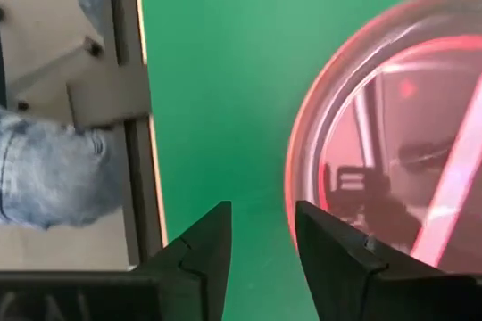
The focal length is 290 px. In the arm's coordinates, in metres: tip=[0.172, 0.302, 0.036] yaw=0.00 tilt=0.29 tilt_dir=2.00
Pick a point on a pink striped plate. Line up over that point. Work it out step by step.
Pink striped plate: at (411, 152)
Where the gripper would land: (265, 190)
Error right in the picture ~ 0.070 m
Error up in the picture ~ 0.020 m
Picture right, in the arm's axes = (cos(yaw), sin(yaw)) = (cos(0.00), sin(0.00)) = (1.000, 0.000)
Picture up, in the arm's axes = (-sin(yaw), cos(yaw)) = (0.000, 1.000)
Move = error right * picture right + error up * picture up = 0.070 * (1.000, 0.000) + 0.020 * (0.000, 1.000) = (0.070, 0.020) m
New position = tip + move = (0.172, 0.302) + (0.070, 0.020) = (0.242, 0.322) m
Distance to move = sqrt(0.070**2 + 0.020**2) = 0.073 m
Lined up to begin with (within 0.02 m)? 0.073 >= 0.02, so no
